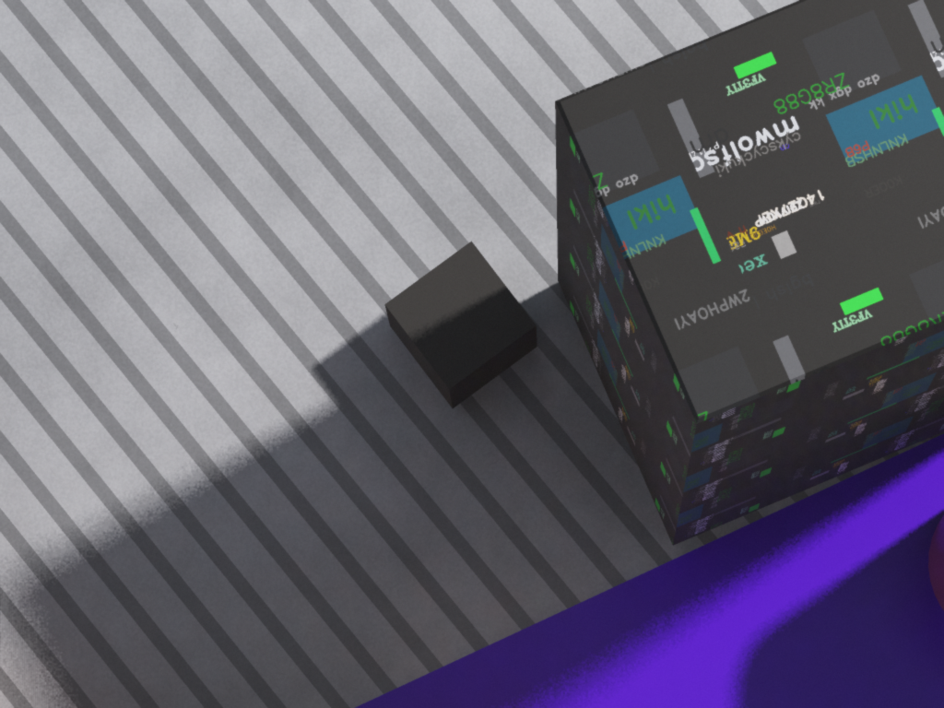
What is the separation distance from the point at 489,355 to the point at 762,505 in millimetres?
77

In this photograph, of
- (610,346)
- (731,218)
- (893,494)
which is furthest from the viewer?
(893,494)

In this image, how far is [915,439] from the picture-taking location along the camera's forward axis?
88.2 centimetres

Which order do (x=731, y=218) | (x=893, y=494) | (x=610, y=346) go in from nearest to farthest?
(x=731, y=218) < (x=610, y=346) < (x=893, y=494)

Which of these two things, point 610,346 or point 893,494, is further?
point 893,494

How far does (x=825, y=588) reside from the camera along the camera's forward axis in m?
0.884

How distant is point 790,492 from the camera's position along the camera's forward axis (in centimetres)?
88.1

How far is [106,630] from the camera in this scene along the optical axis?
2.910 feet

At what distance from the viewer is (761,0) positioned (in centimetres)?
91.4

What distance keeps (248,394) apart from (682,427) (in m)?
0.179

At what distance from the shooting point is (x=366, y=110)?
35.86 inches

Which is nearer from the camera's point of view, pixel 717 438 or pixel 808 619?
pixel 717 438

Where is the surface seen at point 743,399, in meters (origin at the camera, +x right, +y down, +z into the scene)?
(0.054, 0.009, 0.719)

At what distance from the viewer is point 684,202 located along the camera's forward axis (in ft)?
2.385

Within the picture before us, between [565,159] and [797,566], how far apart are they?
16.8cm

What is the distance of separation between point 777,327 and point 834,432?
9.6cm

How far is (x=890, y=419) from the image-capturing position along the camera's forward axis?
829 millimetres

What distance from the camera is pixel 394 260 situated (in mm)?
903

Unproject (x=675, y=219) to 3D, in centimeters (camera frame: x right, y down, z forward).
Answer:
(4.1, -2.7, 72.6)

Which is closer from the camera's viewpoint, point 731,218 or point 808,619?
point 731,218

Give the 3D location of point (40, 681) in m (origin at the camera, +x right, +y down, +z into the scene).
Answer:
(-0.106, 0.080, 0.885)

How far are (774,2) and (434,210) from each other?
0.101 meters
